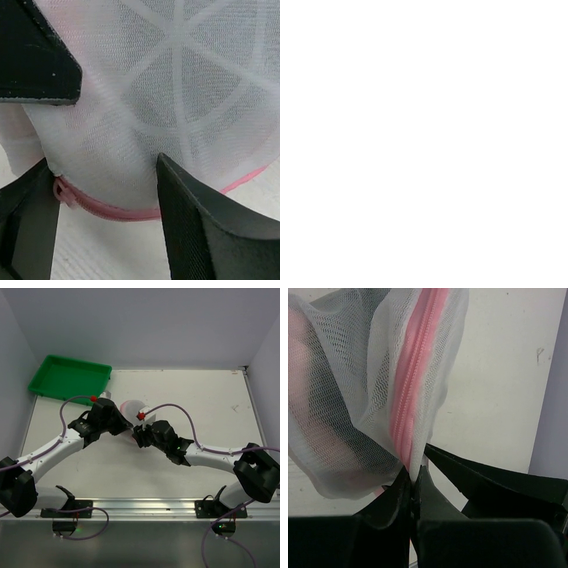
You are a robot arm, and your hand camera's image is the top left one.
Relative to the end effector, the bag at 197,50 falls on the right.
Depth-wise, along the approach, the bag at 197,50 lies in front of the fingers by 0.023 m.
